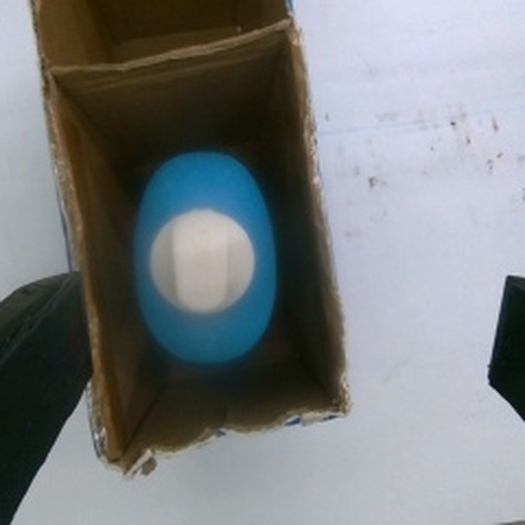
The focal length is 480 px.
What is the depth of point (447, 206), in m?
0.349
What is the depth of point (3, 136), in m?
0.351
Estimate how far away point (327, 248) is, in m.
0.179
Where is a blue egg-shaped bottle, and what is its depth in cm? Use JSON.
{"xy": [204, 235], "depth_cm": 14.7}
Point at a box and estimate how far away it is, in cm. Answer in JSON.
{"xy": [173, 75], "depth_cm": 20.1}
